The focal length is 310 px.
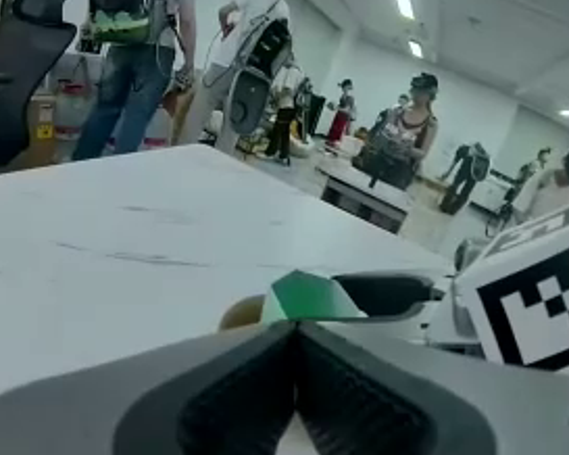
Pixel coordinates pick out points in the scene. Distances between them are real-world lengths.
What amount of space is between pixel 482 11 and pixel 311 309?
4156 millimetres

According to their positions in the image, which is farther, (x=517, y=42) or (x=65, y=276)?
(x=517, y=42)

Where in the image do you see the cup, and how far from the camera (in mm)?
[313, 299], 244 mm

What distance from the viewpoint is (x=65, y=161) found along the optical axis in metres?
1.851

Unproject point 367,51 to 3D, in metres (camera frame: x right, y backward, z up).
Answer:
(1.380, -4.521, 2.854)

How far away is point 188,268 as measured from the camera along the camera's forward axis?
0.375 meters

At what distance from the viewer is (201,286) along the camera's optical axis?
14.00 inches

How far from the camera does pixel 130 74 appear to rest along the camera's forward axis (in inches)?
57.14

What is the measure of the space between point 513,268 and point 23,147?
5.296 ft

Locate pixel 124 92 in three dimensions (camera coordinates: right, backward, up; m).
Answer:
(-0.901, -1.531, 0.718)

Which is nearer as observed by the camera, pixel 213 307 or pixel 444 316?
pixel 444 316

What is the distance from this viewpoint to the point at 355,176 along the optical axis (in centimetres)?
214.6

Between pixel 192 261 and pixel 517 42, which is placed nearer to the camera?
pixel 192 261

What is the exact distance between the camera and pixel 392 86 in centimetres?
458.8

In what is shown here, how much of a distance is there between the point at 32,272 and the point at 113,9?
141.3 centimetres

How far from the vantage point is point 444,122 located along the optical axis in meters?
4.541

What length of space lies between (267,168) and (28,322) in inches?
148.13

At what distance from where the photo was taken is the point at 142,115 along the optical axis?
159.4cm
